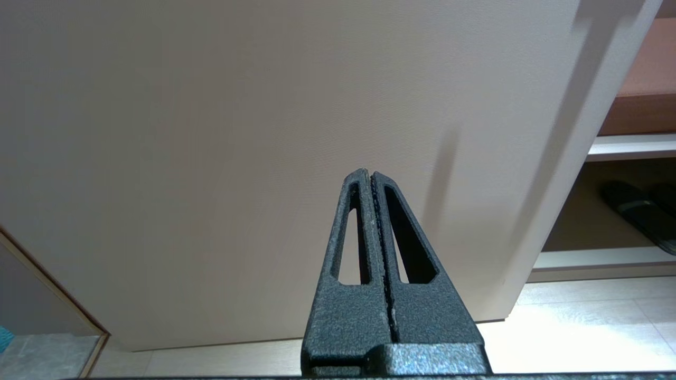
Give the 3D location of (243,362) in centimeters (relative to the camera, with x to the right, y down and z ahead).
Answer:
(-21.8, 38.6, 78.9)

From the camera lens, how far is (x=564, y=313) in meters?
0.840

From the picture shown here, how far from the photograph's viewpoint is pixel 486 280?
714 mm

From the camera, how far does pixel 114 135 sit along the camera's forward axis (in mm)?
447

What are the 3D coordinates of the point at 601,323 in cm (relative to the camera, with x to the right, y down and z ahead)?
(63.7, 30.8, 81.6)

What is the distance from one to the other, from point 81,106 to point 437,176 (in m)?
0.490

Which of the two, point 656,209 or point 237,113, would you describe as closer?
point 237,113

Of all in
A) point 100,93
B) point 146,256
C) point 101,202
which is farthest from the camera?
point 146,256

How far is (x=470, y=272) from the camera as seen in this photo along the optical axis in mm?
690

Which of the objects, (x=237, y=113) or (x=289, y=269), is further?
(x=289, y=269)

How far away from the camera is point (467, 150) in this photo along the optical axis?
0.498m

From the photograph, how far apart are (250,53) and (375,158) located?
0.219 m

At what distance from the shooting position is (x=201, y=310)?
0.717 m

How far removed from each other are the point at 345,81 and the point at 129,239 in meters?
0.447

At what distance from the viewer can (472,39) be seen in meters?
0.398

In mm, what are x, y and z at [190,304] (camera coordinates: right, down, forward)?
(-304, 224, 701)

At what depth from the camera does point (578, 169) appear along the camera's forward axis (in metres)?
0.537

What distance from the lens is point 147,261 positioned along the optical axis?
610mm

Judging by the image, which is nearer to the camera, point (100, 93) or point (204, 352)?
point (100, 93)

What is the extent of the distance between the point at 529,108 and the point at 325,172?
0.296 m

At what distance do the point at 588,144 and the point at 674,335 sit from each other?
0.639m

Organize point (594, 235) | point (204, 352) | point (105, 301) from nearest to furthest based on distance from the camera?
point (105, 301), point (204, 352), point (594, 235)

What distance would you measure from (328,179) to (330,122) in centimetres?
9.4
